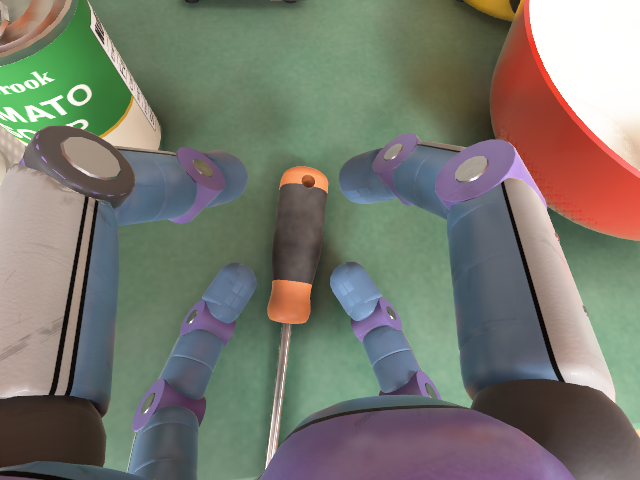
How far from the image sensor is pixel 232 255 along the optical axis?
231mm

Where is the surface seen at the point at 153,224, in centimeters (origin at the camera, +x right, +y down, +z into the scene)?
(-11.4, -1.1, 23.4)

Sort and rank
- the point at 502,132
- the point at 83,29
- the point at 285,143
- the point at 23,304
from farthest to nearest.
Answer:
the point at 285,143, the point at 502,132, the point at 83,29, the point at 23,304

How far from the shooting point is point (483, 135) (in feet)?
0.91

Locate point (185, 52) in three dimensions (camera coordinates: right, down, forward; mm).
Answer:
(-111, -155, 281)

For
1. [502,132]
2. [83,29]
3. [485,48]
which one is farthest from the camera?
[485,48]

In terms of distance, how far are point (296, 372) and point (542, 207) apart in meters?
0.17

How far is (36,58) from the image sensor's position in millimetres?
145

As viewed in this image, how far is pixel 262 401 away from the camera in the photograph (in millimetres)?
205

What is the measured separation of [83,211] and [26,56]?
12.6 cm

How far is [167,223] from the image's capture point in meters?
0.23

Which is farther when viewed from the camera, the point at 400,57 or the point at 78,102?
the point at 400,57

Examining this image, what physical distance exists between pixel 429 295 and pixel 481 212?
0.547 ft

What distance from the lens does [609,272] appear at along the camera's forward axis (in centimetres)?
24.9

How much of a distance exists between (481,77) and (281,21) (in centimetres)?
18.2

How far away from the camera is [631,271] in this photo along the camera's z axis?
0.25 meters

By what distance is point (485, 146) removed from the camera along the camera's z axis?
91mm

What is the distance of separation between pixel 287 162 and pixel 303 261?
8.8 cm

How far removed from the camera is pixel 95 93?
6.97 inches

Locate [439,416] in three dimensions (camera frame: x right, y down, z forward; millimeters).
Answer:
(11, 17, 32)

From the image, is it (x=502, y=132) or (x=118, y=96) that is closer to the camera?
(x=118, y=96)

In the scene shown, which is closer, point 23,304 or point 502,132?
point 23,304

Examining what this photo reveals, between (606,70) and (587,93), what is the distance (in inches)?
0.80
